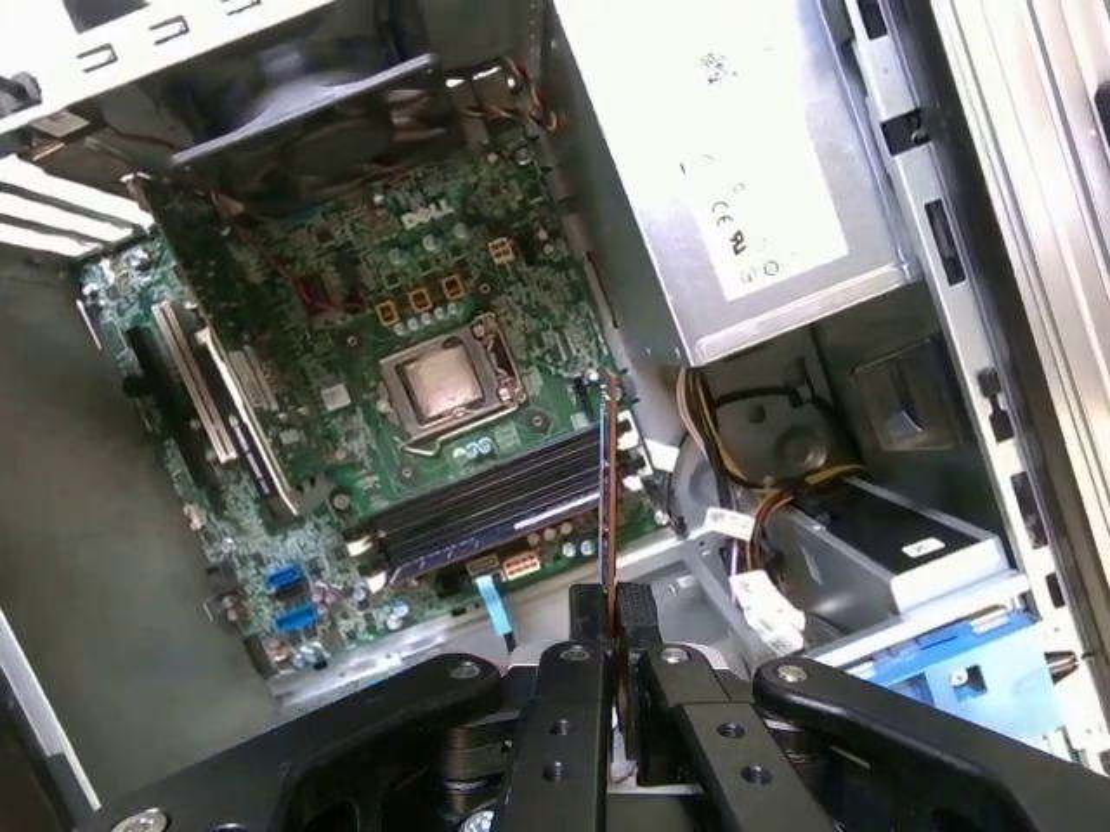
(1) What does the CPU socket measure lengthwise? Use a full sentence.
Solution: The estimated length of the CPU socket is 7 cm.
(2) Judging by the image, how wide do you think the CPU socket is? Use a full sentence.
Solution: A grasp on the CPU socket requires a jaw opening of about 5 cm.
(3) How far back from the lens is the CPU socket? Use a full sentence.
Solution: In this image, the depth of the CPU socket is roughly 36 cm.
(4) What's the straight distance from the CPU socket at pixel (457, 380) over to the motherboard at pixel (359, 373)? Use a full sentence.
Solution: The distance from the CPU socket at pixel (457, 380) to the motherboard at pixel (359, 373) is 5 cm.
